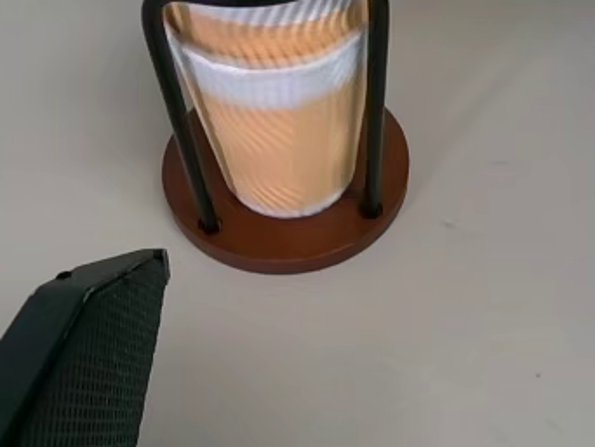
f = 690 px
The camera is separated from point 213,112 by 22.3 cm.
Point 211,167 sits 27.3 cm from the camera.
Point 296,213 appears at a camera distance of 26.3 cm.
